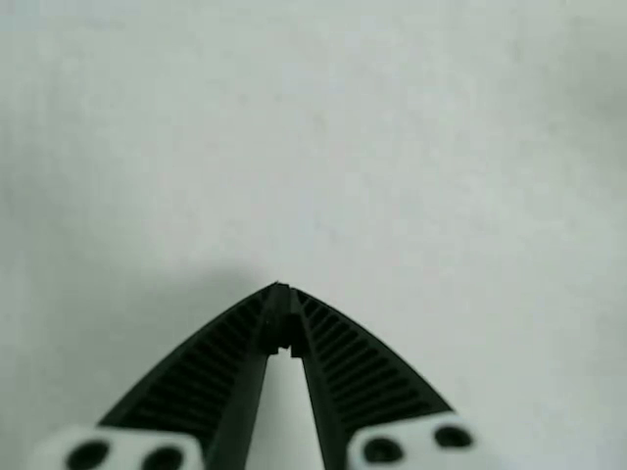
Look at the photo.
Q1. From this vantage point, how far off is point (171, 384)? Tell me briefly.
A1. Around 9cm.

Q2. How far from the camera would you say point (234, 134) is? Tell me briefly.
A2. Roughly 17cm from the viewpoint.

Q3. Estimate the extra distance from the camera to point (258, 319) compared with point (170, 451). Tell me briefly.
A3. About 4cm.

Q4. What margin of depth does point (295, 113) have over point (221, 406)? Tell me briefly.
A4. It's 9cm farther away.

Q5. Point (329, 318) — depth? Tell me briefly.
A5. 11cm, roughly.

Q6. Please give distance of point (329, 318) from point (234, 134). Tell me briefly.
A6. Straight line: 9cm.

